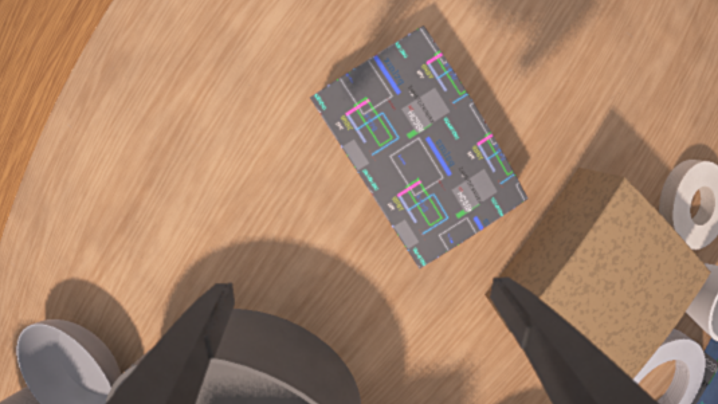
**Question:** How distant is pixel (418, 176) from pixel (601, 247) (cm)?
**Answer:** Roughly 12 cm

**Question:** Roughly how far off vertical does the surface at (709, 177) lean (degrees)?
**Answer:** Roughly 90 deg

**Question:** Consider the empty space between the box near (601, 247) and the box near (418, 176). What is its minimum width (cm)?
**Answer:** Roughly 3 cm

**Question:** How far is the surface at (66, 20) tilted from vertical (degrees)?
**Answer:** Roughly 90 deg

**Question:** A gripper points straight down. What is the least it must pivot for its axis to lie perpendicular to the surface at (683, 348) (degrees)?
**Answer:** Roughly 0 deg

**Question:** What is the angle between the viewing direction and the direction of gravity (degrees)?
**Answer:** Roughly 10 deg

